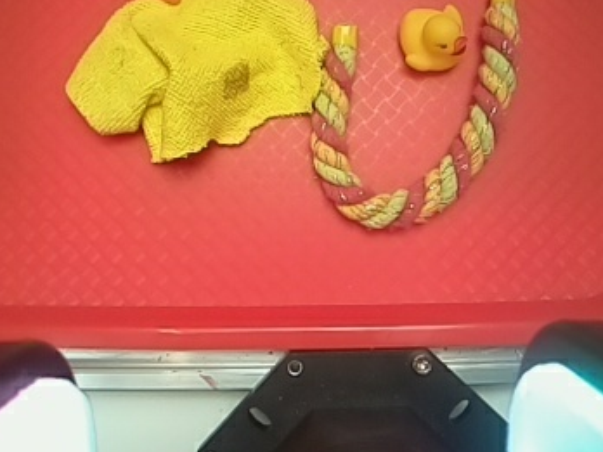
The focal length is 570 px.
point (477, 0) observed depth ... 28 cm
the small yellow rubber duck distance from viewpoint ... 27 cm
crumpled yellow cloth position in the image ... (200, 68)
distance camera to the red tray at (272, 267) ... 28 cm
